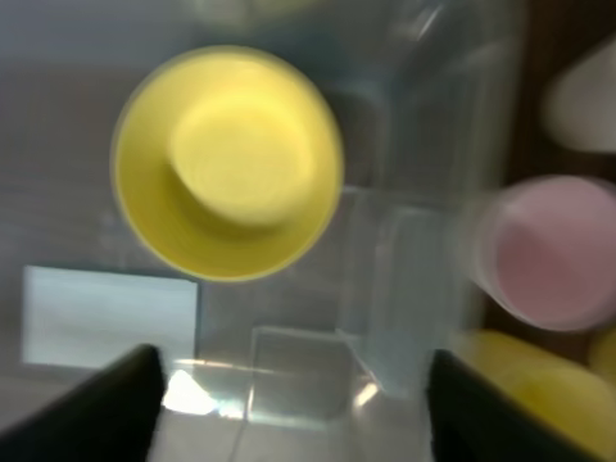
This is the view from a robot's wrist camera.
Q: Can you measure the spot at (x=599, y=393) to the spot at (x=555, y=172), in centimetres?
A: 14.7 cm
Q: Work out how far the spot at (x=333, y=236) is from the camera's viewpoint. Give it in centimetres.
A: 29.9 cm
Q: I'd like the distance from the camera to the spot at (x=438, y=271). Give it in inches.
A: 11.9 in
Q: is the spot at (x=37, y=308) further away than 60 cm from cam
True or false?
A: false
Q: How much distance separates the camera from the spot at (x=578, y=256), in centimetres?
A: 22.0 cm
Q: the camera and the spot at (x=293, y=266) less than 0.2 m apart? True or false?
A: false
